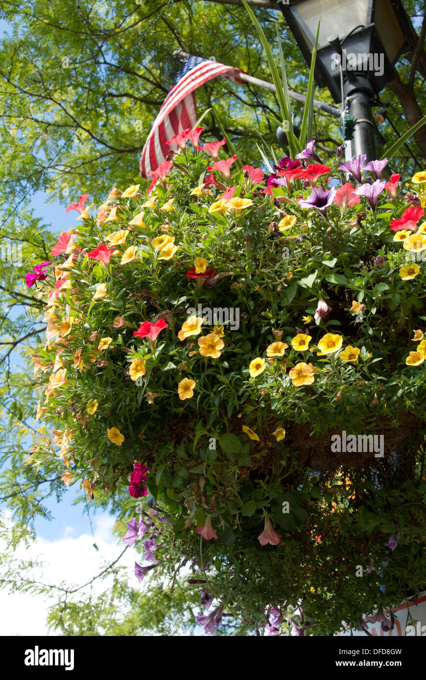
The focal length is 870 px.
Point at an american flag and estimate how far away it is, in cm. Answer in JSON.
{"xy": [179, 107], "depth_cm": 345.6}
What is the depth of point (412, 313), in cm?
177.3
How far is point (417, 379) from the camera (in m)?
1.669
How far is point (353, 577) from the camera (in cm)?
192.7
